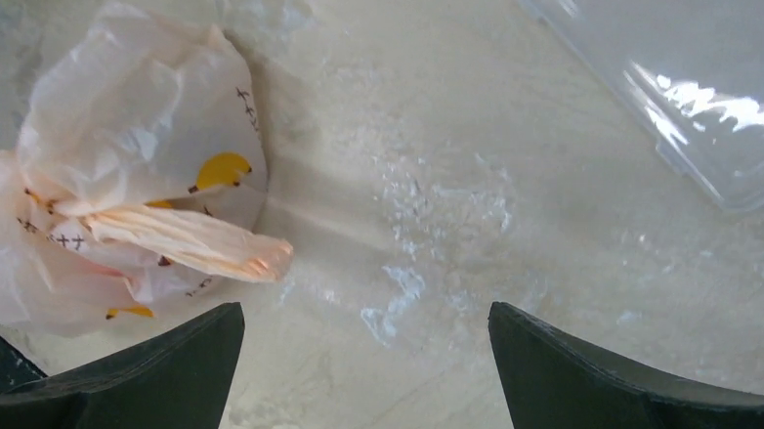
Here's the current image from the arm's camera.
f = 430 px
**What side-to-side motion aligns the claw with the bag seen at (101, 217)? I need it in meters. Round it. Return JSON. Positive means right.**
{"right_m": -0.17}

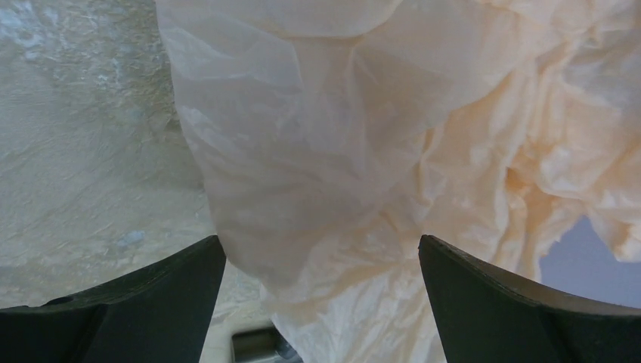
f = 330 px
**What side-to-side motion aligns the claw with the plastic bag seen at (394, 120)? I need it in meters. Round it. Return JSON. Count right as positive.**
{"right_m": 0.03}

